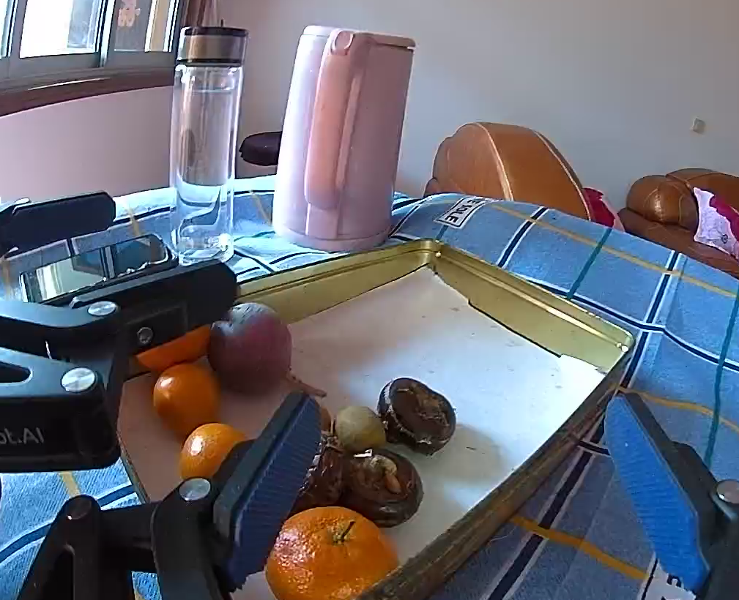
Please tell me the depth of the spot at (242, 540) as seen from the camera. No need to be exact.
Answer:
About 7 cm
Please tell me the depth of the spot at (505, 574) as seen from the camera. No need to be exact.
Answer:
About 17 cm
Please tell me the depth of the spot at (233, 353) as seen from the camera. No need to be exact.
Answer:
About 23 cm
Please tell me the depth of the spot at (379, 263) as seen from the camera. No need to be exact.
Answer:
About 35 cm
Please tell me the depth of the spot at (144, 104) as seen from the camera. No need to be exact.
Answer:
About 151 cm
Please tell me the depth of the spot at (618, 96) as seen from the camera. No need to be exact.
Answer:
About 212 cm
